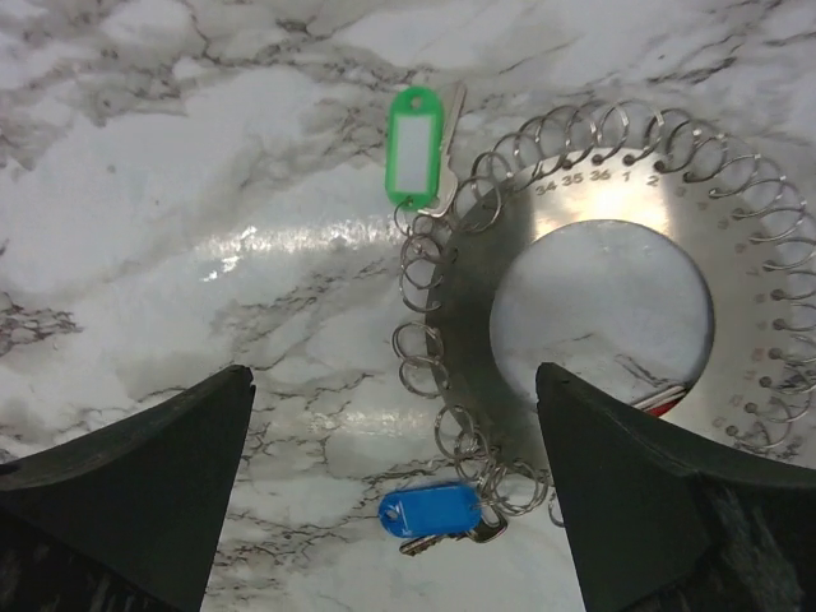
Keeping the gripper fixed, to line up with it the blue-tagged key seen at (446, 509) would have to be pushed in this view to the left.
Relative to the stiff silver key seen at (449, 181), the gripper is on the left.
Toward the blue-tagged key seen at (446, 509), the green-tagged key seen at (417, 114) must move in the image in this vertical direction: down.
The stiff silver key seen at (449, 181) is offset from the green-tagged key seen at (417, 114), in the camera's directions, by 1.3 centimetres to the right, 2.7 centimetres down and 0.4 centimetres forward.
